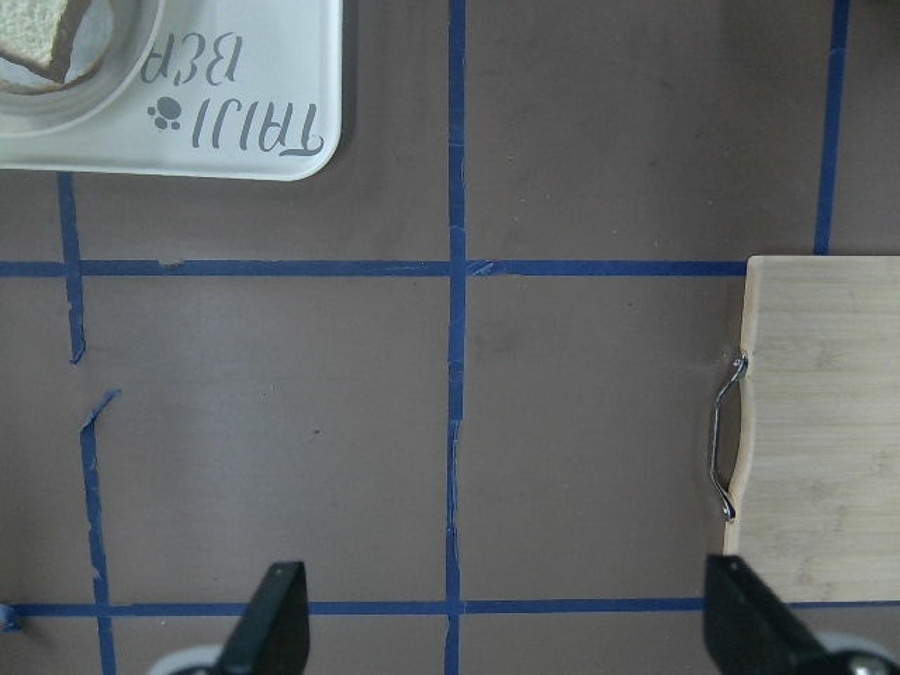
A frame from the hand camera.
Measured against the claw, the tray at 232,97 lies left.
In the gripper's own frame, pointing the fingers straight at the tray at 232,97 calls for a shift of 5.8 inches to the left and 7.2 inches up.
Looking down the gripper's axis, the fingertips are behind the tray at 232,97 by 10.1 inches.
